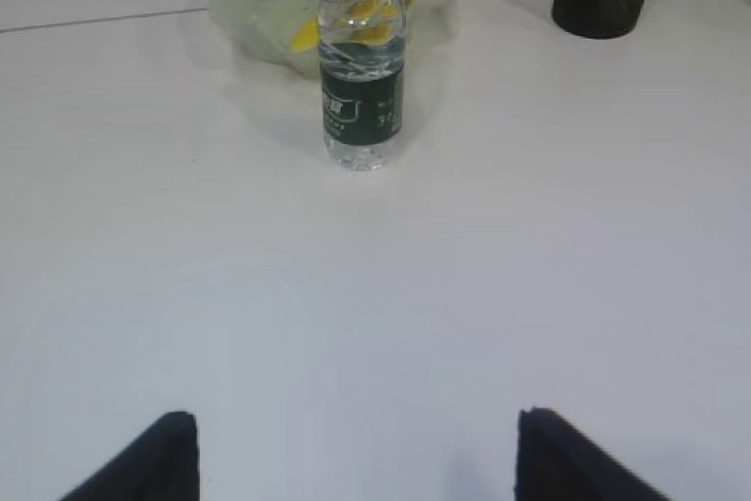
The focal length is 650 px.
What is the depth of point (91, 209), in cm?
48.1
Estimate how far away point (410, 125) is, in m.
0.535
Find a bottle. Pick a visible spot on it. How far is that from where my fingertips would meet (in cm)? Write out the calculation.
Where the fingertips would meet: pixel (358, 455), depth ≈ 12.0 cm
Bottle: pixel (361, 17), depth ≈ 40.8 cm
Forward = object depth - fingertip depth = 40.8 - 12.0 = 28.8 cm
Right of the fingertips ≈ 0.7 cm
Down from the fingertips ≈ -19.6 cm
Straight-line distance = √(forward² + right² + down²) = √(28.8² + 0.7² + (-19.6)²) = 34.8 cm
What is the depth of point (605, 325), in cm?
41.0
